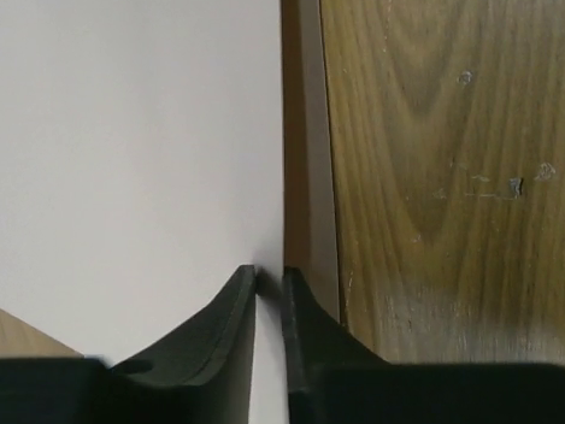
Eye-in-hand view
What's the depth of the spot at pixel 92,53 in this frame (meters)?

0.203 meters.

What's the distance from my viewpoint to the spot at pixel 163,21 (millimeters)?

172 millimeters.

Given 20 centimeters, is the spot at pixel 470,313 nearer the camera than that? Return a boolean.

True

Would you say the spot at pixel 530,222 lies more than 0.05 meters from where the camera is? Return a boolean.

True

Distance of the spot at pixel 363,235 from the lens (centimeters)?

14.9 centimeters.

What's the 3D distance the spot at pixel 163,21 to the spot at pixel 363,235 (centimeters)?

10.6 centimeters.

